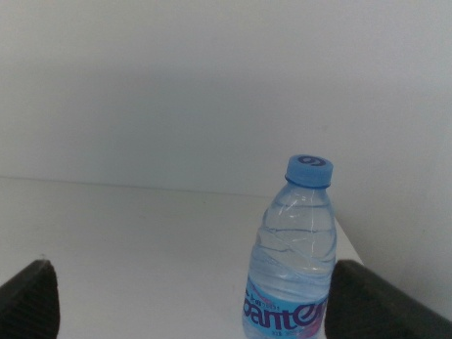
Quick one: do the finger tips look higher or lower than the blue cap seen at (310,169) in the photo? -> lower
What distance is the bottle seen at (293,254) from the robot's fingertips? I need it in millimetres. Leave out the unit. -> 228
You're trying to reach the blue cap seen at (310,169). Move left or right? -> right
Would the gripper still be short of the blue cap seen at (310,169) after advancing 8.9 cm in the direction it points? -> yes
